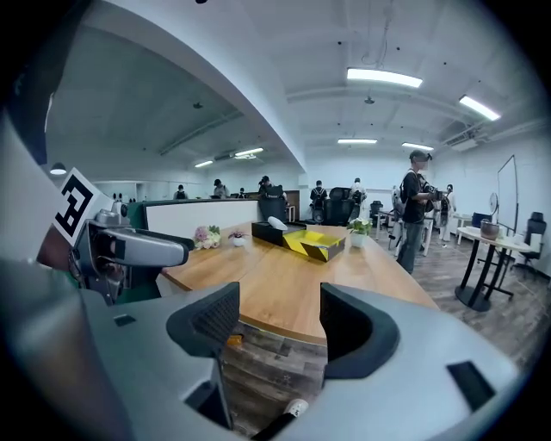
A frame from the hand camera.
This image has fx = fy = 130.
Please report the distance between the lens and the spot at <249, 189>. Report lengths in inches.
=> 220 inches
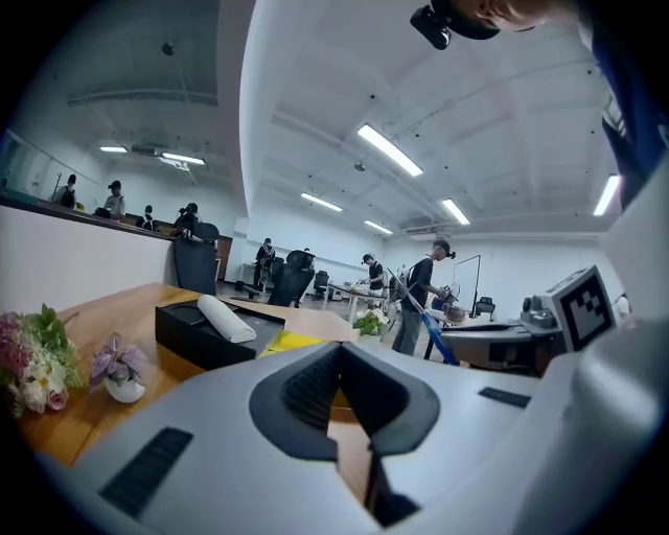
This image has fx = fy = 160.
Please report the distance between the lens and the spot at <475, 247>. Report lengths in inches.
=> 151 inches
